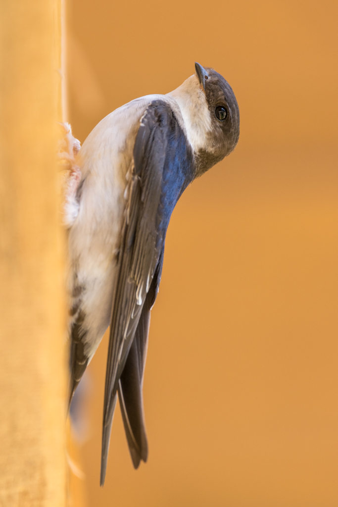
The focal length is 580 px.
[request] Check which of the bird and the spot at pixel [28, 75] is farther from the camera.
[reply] The bird
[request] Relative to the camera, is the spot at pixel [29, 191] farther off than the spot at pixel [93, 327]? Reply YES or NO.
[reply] NO
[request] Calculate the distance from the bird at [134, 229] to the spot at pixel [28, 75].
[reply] ~62 mm
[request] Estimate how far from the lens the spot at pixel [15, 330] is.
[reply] ~107 mm
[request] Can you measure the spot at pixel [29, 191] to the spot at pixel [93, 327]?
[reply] ~73 mm
